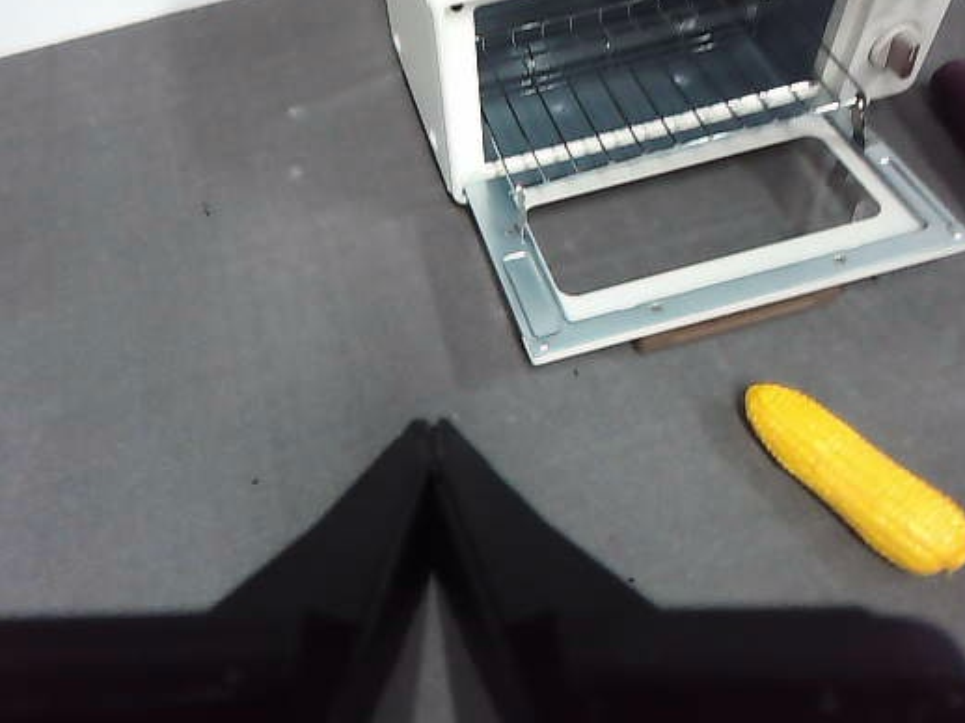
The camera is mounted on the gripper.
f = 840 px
From the fingertips, the distance to the corn comes to 41.1 cm.
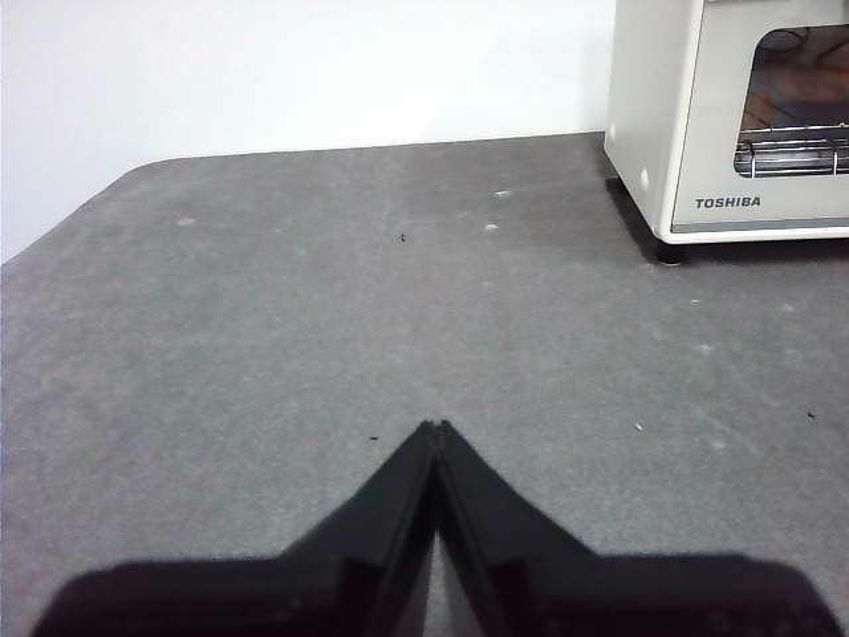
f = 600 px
From the fingertips, the distance to the cream oven comes to 33.6 cm.
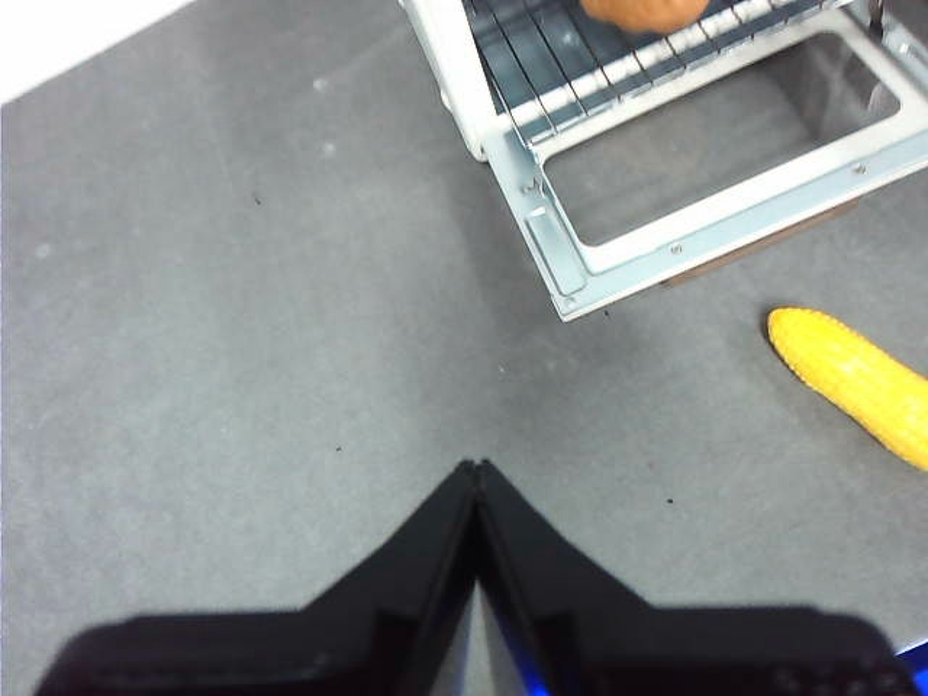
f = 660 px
From the fingertips, the distance to the corn comes to 33.7 cm.
